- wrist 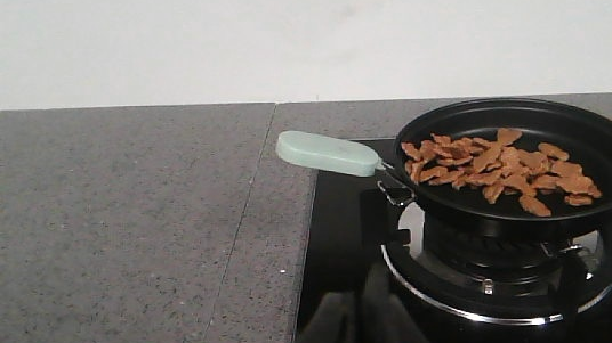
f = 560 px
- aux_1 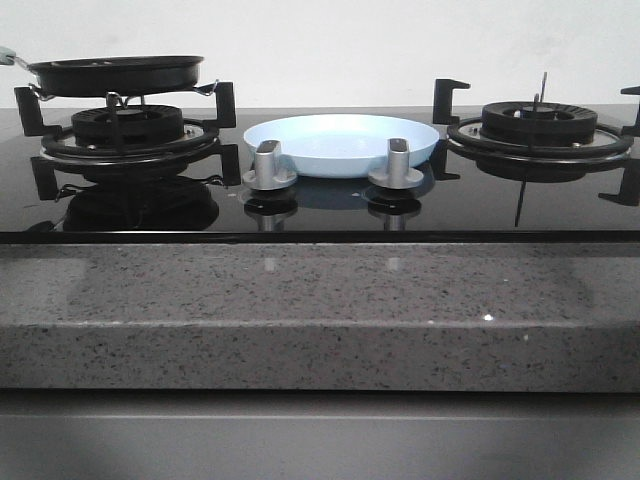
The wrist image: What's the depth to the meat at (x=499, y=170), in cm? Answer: 38.3
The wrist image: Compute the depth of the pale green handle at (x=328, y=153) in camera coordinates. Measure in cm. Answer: 34.2
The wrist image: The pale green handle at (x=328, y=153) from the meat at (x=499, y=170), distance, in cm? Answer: 12.2
